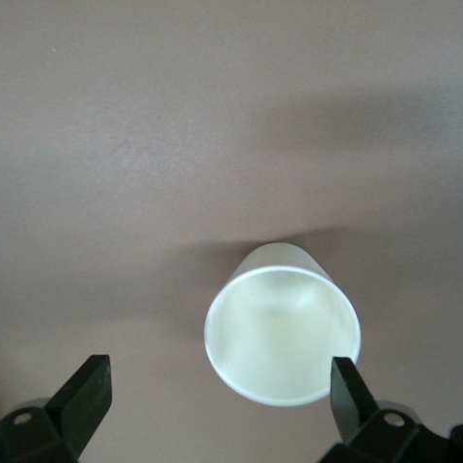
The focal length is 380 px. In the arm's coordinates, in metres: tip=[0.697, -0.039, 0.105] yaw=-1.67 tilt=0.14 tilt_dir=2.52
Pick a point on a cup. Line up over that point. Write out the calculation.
Cup: at (274, 313)
Going straight down, the gripper lands at: (232, 324)
Offset right in the image ≈ 0.025 m
Offset up in the image ≈ -0.015 m (measured parallel to the ground, though from here the point appears above the landing spot)
Image right, in the arm's axes = (cos(yaw), sin(yaw)) = (cos(-1.67), sin(-1.67)) = (-0.099, -0.995)
Image up, in the arm's axes = (-sin(yaw), cos(yaw)) = (0.995, -0.099)
Move = offset right * image right + offset up * image up = 0.025 * (-0.099, -0.995) + (-0.015) * (0.995, -0.099) = (-0.017, -0.023) m
New position = tip + move = (0.697, -0.039) + (-0.017, -0.023) = (0.680, -0.062) m
Distance to move = sqrt((-0.017)^2 + (-0.023)^2) = 0.029 m
Lined up before moving (within 0.02 m)? 0.029 >= 0.02, so no
